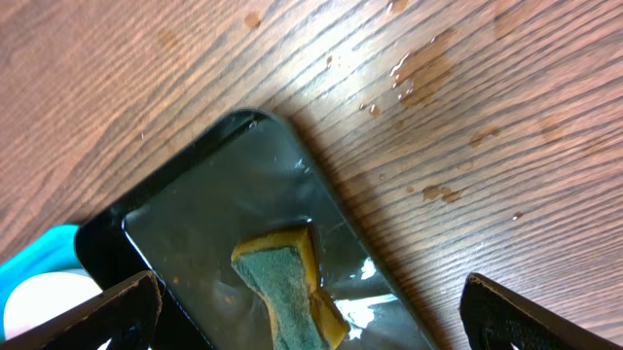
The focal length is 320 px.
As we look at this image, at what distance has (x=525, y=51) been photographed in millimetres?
170

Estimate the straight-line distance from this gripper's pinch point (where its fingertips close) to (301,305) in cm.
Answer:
13.6

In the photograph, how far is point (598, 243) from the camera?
192 millimetres

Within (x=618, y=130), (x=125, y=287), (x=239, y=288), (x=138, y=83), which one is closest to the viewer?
(x=125, y=287)

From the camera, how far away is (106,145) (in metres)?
0.241

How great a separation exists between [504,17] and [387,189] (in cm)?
11.5

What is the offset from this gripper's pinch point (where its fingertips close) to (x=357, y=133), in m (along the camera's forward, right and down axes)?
(0.106, 0.031, -0.060)

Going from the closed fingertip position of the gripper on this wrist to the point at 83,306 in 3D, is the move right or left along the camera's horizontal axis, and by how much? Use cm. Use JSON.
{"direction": "left", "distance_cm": 5.0}

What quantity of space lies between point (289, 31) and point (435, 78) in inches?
3.59

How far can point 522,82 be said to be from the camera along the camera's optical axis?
0.574 feet

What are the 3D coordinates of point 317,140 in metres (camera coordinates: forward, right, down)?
(0.207, 0.006, -0.022)

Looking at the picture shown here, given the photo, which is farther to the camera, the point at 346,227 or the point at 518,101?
the point at 346,227

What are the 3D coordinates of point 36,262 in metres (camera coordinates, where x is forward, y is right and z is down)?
(0.286, -0.249, 0.081)

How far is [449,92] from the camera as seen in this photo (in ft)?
0.602

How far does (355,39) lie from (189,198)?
0.161 meters

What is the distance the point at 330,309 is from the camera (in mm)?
234

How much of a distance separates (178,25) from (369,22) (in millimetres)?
122

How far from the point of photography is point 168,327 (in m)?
0.257

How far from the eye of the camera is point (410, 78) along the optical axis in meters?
0.186

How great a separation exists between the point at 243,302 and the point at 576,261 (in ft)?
0.769

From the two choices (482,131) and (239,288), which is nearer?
(482,131)

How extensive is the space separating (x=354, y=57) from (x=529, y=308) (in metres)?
0.156

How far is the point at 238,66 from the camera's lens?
20.3 cm

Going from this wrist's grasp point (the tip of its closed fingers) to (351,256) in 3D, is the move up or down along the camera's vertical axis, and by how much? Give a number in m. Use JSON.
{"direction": "down", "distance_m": 0.024}

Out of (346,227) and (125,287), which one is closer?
(125,287)

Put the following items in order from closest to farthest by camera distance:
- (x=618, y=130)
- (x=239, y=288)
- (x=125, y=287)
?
(x=125, y=287) < (x=618, y=130) < (x=239, y=288)

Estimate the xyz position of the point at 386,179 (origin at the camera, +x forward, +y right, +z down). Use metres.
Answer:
(0.206, 0.051, 0.004)
